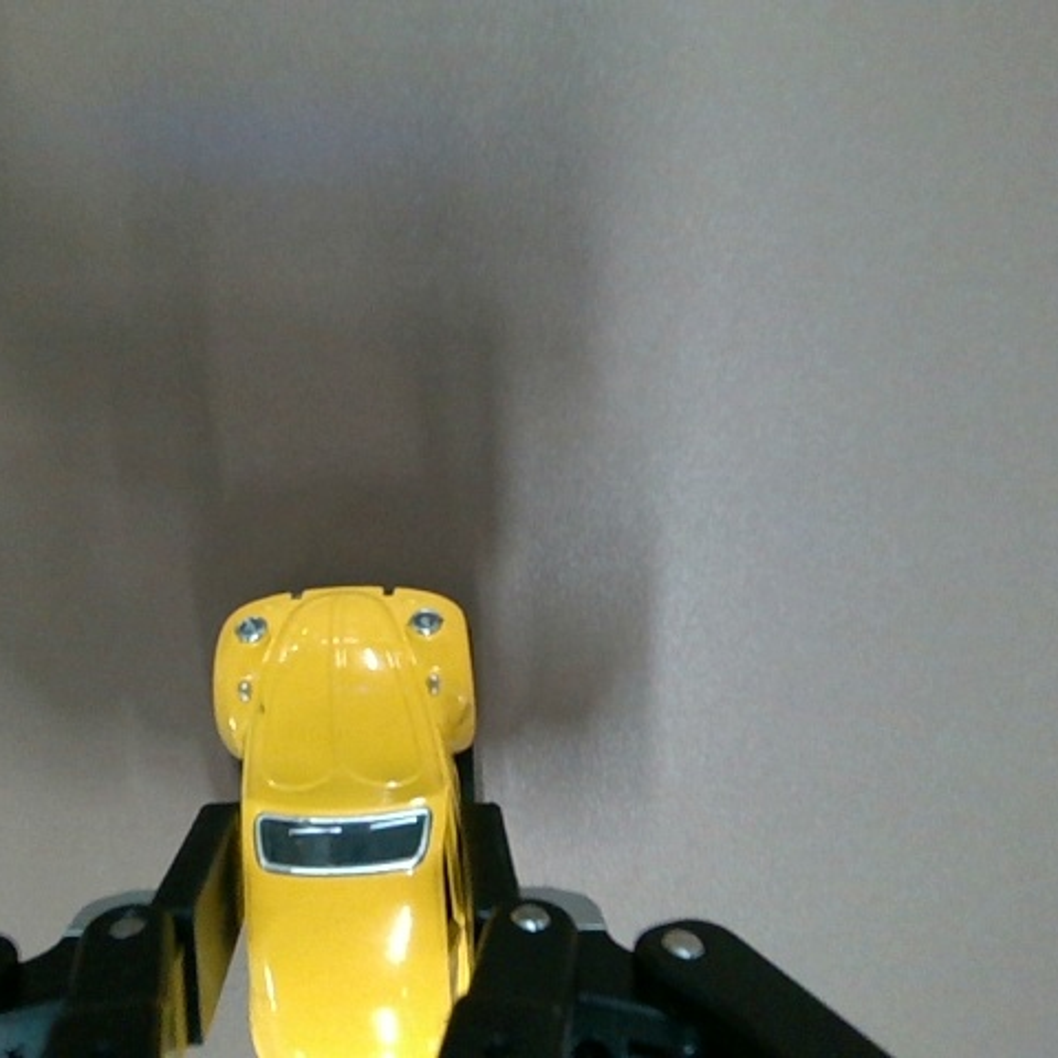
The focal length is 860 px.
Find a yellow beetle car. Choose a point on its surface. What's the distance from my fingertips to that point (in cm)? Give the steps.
Where the fingertips would meet: at (352, 843), depth ≈ 16.4 cm
Yellow beetle car: at (342, 684), depth ≈ 13.6 cm
Ahead = object depth - fingertip depth = 13.6 - 16.4 = -2.8 cm
Right of the fingertips ≈ 0.0 cm
Down from the fingertips ≈ -3.6 cm
Straight-line distance = sqrt(ahead^2 + right^2 + down^2) = sqrt((-2.8)^2 + 0.0^2 + (-3.6)^2) = 4.6 cm
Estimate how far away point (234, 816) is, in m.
0.152
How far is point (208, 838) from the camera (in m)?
0.142
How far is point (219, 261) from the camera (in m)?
0.156
